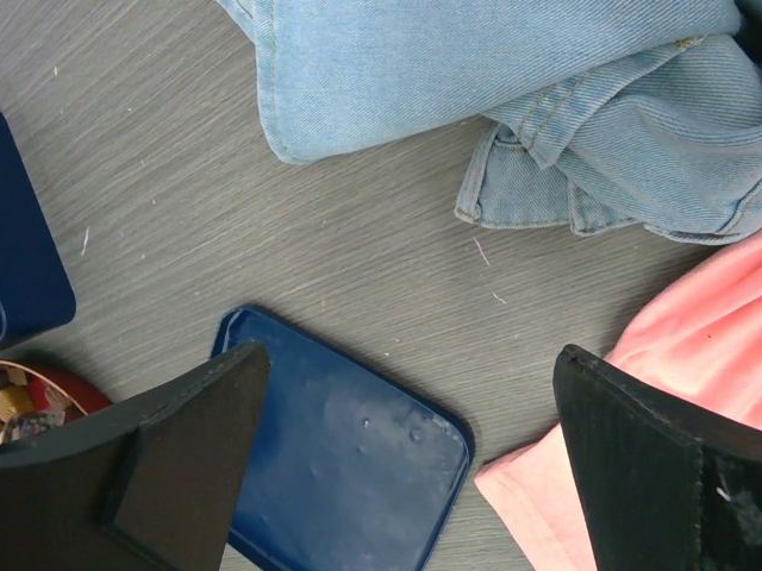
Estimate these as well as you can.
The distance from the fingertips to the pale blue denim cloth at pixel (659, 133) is 10.5 cm.
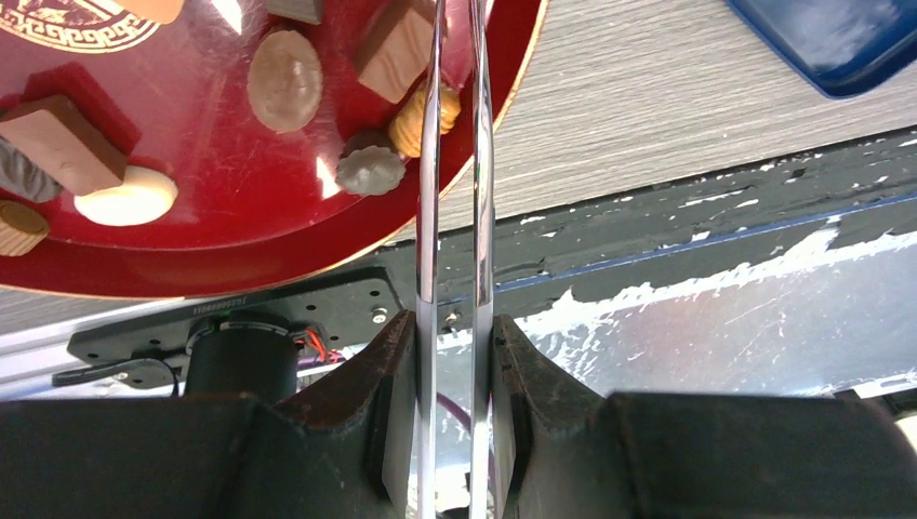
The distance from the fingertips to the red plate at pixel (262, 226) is 13.6 cm.
